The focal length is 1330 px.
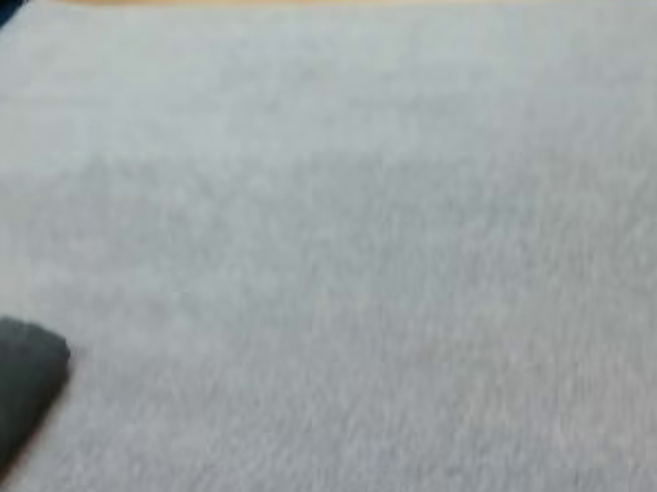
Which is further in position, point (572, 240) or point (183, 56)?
point (183, 56)

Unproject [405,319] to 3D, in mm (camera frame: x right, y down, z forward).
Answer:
(35, 34, 619)

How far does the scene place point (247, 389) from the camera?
62.8 cm

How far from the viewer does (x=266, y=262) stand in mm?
687

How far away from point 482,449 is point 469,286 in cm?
9.5

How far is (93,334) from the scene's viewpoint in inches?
27.57

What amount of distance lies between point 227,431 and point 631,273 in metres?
0.196

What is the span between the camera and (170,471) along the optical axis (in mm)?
610

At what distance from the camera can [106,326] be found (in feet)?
2.299

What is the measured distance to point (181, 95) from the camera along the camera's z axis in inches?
32.66

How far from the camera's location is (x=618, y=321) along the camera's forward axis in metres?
0.567

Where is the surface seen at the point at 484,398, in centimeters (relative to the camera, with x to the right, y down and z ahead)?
(6.6, 6.5, 56.7)

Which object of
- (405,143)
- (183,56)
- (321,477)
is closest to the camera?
(321,477)

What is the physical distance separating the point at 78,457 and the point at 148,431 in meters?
0.036

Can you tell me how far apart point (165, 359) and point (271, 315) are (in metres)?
0.056

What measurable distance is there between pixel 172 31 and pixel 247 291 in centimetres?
27.2

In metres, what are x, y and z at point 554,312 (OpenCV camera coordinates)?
(0.100, 0.030, 0.586)

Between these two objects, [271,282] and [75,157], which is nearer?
[271,282]

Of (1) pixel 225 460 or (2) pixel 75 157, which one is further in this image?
(2) pixel 75 157

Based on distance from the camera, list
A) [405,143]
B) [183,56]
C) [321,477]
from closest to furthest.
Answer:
[321,477] < [405,143] < [183,56]

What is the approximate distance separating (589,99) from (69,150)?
1.075 ft

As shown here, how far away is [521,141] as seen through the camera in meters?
0.676

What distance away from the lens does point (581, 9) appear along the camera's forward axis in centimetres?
73.5
